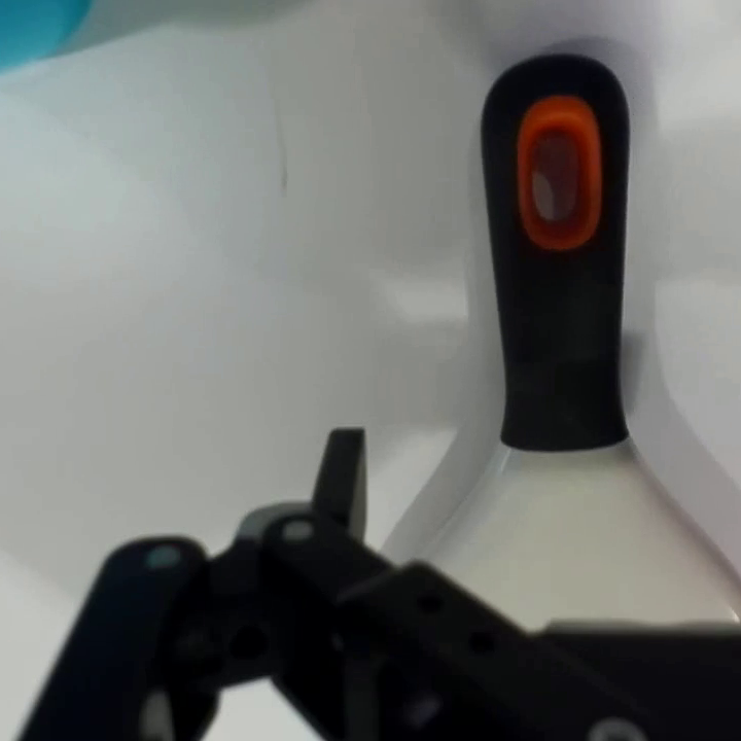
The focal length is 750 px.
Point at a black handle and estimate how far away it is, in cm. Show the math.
Position in the image: (558, 276)
Opposite edges: (555, 56), (555, 450)
Size in the image = 450 − 56 = 394 px
Physical size ≈ 11.0 cm
Depth = focal length × physical size ÷ size in the image = 750 × 11.0 ÷ 394 = 20.9 cm
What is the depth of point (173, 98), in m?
0.21
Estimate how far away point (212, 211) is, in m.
0.23
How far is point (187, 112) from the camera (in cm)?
21.6
